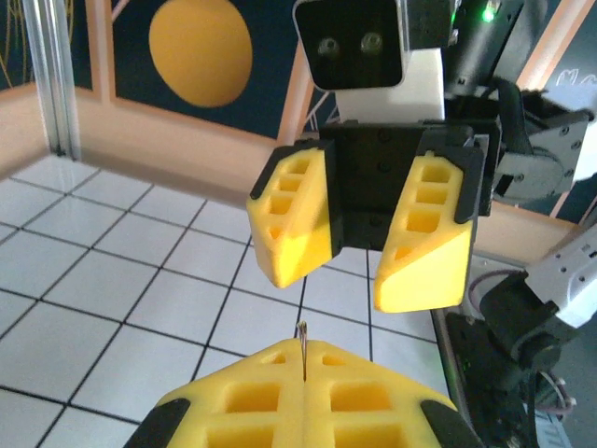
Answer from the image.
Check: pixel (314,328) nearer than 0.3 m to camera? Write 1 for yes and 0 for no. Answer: 0
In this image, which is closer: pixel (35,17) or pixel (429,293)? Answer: pixel (429,293)
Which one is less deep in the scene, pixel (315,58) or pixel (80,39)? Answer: pixel (315,58)
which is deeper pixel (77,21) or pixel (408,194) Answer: pixel (77,21)
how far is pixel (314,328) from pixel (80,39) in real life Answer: 0.619 m
